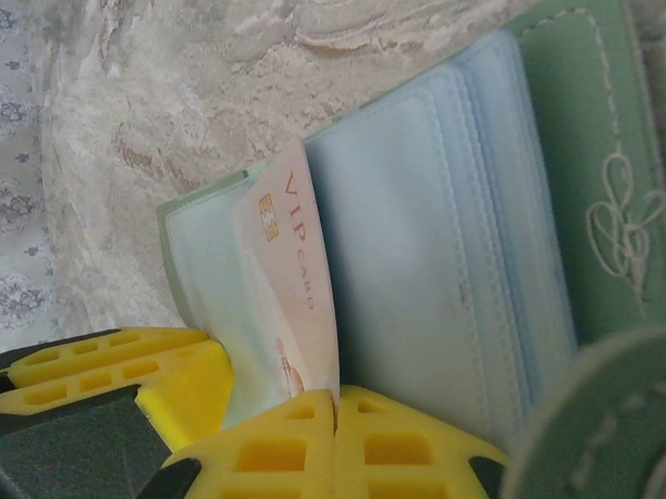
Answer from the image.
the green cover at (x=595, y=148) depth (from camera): 0.062 m
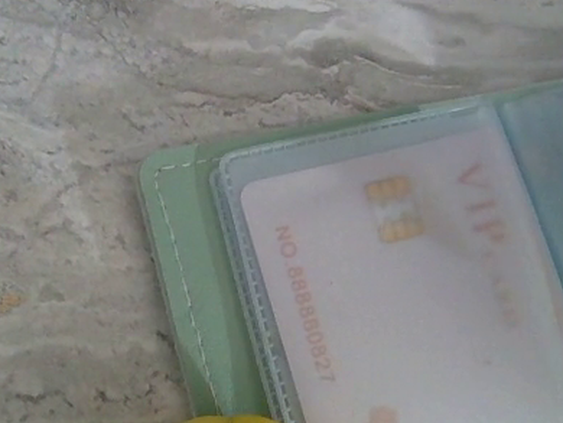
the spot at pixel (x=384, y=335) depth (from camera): 0.101 m
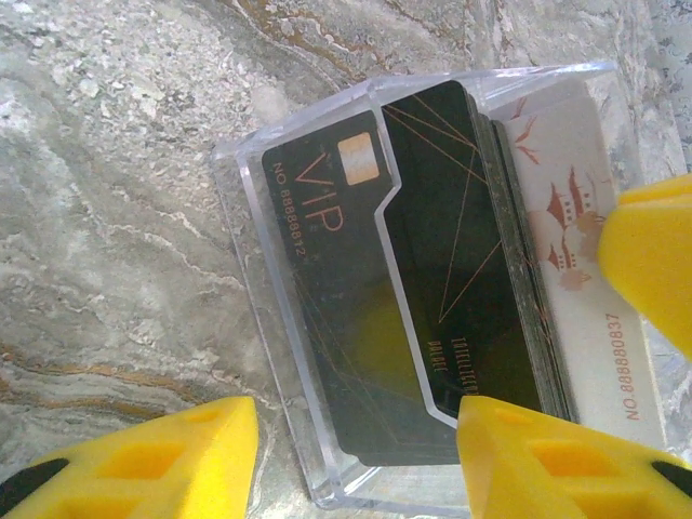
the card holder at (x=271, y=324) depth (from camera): 0.119 m
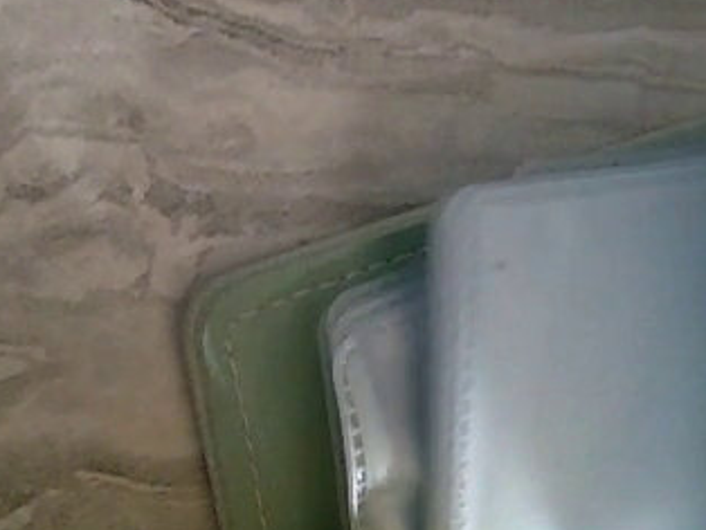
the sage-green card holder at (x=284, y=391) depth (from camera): 0.085 m
